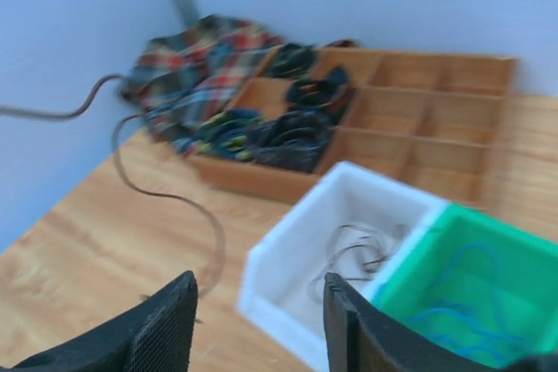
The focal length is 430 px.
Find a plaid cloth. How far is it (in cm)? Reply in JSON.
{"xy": [196, 64], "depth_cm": 67.8}
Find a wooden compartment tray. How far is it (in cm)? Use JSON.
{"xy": [417, 131], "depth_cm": 50.8}
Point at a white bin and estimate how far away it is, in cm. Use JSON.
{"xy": [356, 196], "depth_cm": 44.9}
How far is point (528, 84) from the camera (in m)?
0.55
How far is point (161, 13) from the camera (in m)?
0.76
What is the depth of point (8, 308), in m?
0.54
